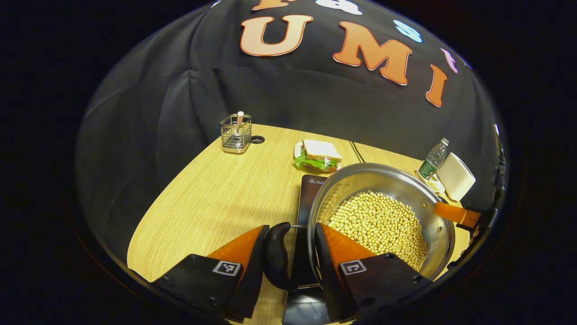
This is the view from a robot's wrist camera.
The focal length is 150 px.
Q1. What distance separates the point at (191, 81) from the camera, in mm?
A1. About 466 millimetres.

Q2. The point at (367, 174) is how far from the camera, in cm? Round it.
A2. Looks like 23 centimetres.

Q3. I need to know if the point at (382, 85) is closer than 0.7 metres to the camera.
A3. Yes

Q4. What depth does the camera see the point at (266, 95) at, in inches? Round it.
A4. Its depth is about 22 inches.

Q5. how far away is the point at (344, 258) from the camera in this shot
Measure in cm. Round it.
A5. The camera is 7 centimetres from the point at (344, 258).

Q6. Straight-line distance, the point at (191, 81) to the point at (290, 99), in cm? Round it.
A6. 50 centimetres

